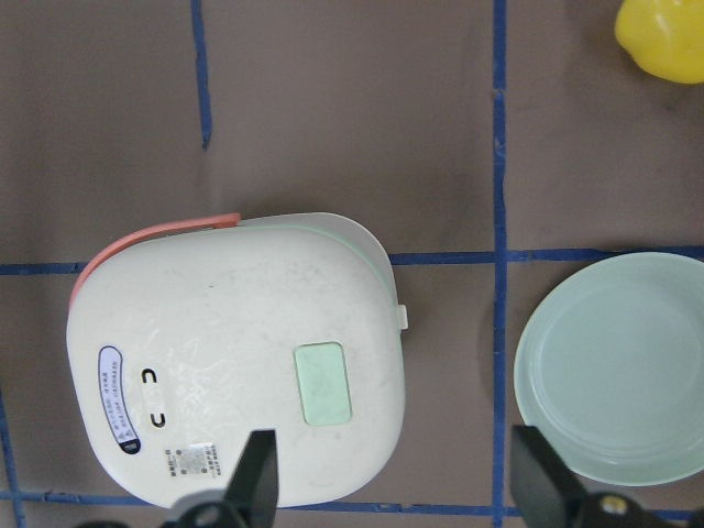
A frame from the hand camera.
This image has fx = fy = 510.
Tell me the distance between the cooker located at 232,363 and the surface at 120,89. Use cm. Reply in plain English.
About 29.4 centimetres, straight-line.

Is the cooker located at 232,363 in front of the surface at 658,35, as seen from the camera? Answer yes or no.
yes

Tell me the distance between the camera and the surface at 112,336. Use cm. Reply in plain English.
Approximately 27.4 centimetres.

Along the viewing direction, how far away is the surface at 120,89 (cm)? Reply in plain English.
Roughly 43.4 centimetres from the viewpoint.

